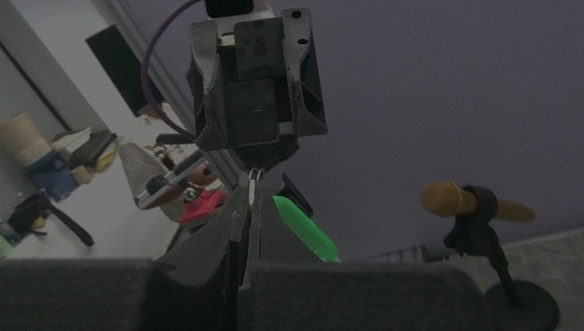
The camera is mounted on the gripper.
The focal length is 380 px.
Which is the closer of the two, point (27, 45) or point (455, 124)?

Point (455, 124).

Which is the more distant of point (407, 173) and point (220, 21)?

Point (407, 173).

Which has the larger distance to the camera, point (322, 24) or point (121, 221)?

Point (121, 221).

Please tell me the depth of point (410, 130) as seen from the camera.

73.1 centimetres.

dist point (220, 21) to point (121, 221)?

286.6 centimetres.

